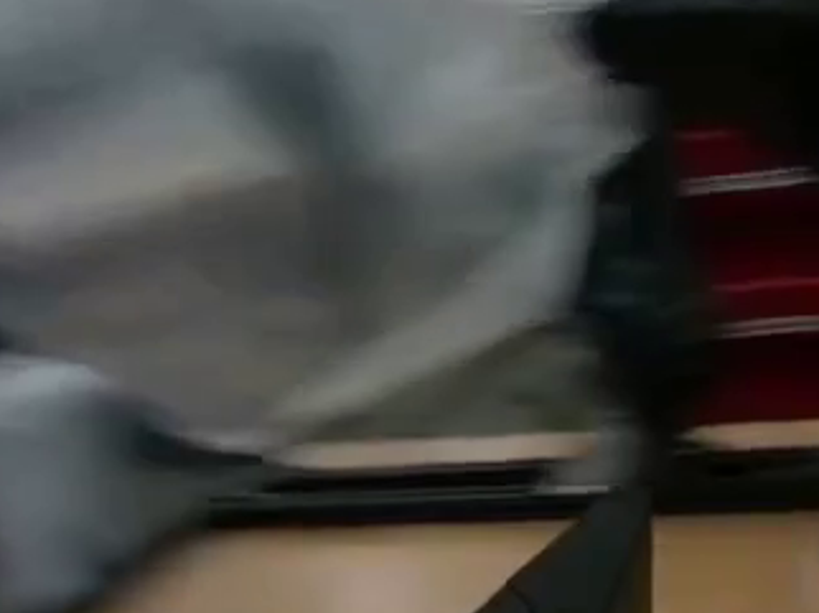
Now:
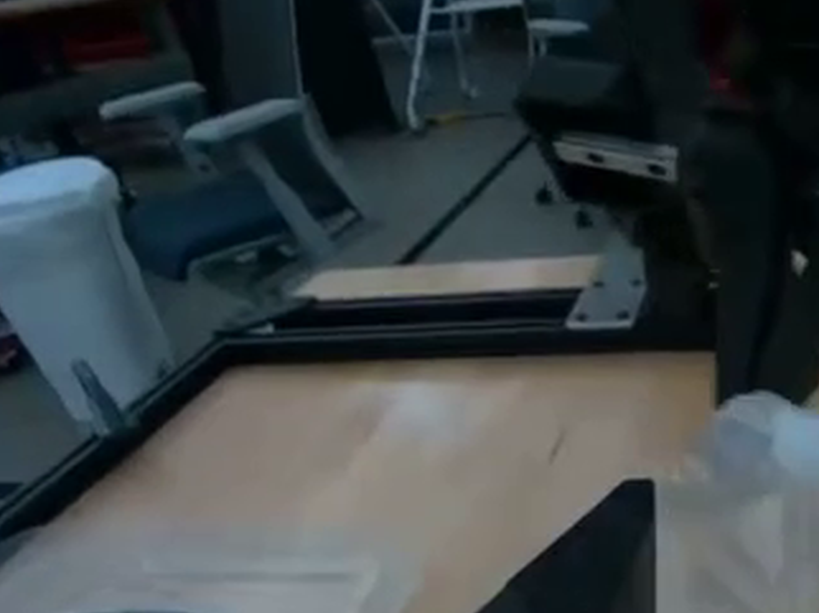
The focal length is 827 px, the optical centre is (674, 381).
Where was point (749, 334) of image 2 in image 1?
moved
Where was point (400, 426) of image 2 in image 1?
[371, 590]
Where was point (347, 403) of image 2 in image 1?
[322, 566]
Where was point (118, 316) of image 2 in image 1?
[87, 509]
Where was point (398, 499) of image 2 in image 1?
out of view
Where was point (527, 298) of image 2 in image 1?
[508, 468]
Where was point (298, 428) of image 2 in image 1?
[270, 590]
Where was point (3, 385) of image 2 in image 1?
out of view
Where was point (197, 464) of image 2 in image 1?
out of view
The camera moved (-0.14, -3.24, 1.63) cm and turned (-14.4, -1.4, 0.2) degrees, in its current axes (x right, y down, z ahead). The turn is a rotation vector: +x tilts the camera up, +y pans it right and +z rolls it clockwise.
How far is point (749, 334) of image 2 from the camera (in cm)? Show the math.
In image 1: it moved, so can't triangulate
Estimated depth ≈ 20.8 cm
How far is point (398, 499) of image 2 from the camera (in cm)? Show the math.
In image 1: out of view, so can't triangulate
Estimated depth ≈ 47.6 cm
